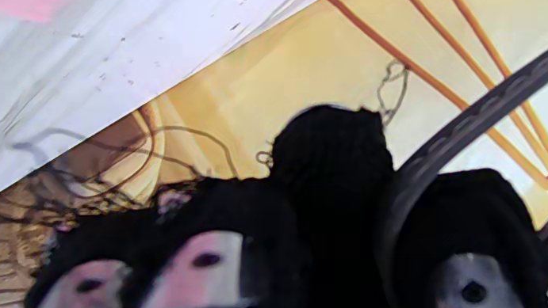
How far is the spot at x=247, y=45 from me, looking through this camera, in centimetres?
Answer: Roughly 53.8 centimetres.
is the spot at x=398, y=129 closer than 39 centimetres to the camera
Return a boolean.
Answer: False
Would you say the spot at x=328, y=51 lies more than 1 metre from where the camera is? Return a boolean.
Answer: False
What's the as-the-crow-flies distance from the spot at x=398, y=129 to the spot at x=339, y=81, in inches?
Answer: Roughly 3.6 inches.
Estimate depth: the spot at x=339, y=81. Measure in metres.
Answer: Roughly 0.517 metres.
